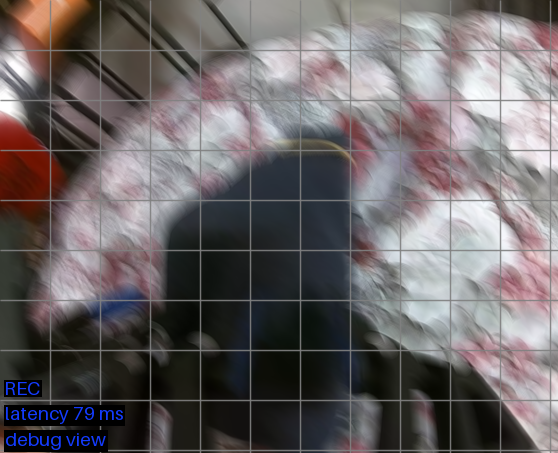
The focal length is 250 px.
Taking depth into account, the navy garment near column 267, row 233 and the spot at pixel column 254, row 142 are 143mm apart.
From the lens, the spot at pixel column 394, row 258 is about 168mm away.
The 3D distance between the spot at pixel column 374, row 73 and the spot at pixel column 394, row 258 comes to 181mm.
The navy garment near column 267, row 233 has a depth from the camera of 159mm.
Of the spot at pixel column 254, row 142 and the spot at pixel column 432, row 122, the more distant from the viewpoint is the spot at pixel column 254, row 142.
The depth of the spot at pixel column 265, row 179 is 179mm.
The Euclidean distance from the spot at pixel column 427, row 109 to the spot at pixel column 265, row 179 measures 154mm.
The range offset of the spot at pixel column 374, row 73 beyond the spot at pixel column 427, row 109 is 30mm.
